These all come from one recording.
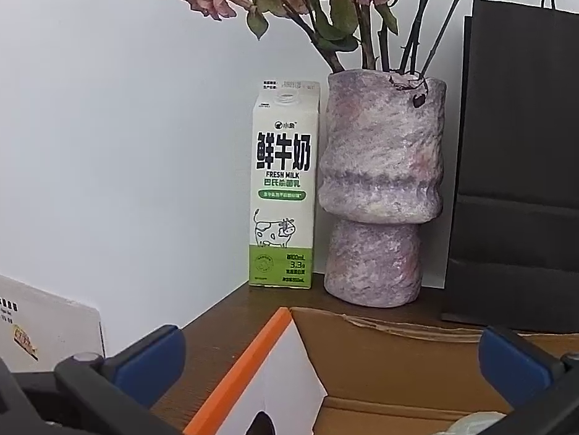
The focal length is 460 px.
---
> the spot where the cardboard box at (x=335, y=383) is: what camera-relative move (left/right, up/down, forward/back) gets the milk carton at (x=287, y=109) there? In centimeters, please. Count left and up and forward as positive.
[-5.1, -22.4, -19.3]
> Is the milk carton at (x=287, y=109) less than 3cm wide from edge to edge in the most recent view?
no
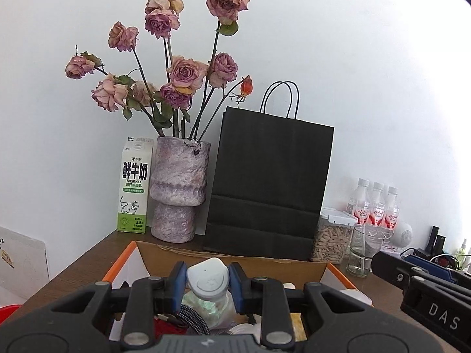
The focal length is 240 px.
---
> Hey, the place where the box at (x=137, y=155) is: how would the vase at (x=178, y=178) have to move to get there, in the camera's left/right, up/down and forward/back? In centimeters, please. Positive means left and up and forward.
[+10.2, +6.1, +2.7]
